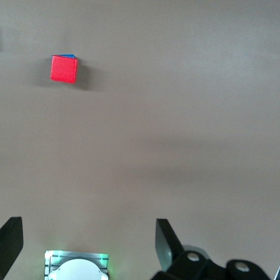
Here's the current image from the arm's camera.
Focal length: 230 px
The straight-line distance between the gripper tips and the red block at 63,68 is 38cm.
